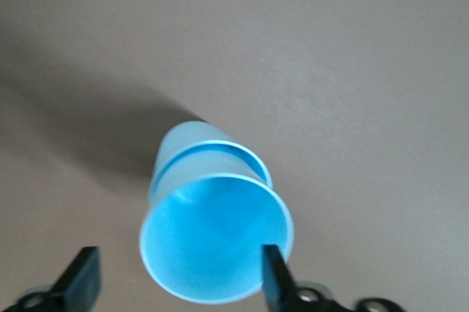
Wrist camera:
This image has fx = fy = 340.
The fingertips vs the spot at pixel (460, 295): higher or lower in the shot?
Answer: Higher
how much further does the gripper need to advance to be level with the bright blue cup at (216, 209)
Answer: Around 9.5 centimeters
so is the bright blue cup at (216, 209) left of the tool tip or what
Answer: No
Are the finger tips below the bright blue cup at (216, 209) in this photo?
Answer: Yes
